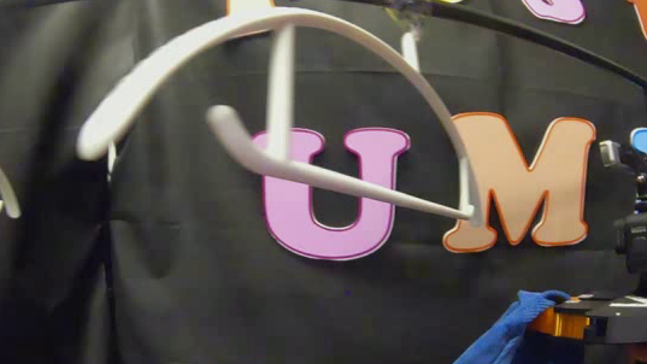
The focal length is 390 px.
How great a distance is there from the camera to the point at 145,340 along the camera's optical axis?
0.740m

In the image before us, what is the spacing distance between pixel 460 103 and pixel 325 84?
261 millimetres

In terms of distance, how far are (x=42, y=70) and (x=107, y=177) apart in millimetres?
313

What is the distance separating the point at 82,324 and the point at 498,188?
90.9cm

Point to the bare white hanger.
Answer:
(290,103)

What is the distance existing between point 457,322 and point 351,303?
0.706 feet

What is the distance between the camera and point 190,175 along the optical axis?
0.756m

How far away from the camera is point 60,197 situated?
60.5cm

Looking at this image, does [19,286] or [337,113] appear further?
[337,113]

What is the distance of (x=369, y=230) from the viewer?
70.6 centimetres

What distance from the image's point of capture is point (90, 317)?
69.3cm

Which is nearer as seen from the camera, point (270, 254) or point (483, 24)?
point (483, 24)

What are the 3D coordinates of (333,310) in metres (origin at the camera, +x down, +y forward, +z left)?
(0.276, 0.700, -0.024)

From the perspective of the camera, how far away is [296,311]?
0.708 meters

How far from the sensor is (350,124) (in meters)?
0.722

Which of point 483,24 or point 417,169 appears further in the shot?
point 417,169

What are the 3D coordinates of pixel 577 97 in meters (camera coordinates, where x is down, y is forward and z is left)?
(-0.211, 0.662, -0.535)

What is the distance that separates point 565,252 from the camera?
656 millimetres
